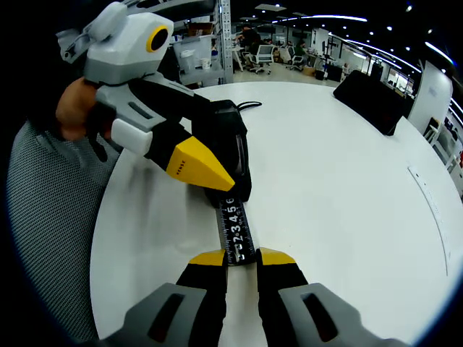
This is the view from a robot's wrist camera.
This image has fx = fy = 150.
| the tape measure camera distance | 0.12 metres |
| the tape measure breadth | 0.02 metres |
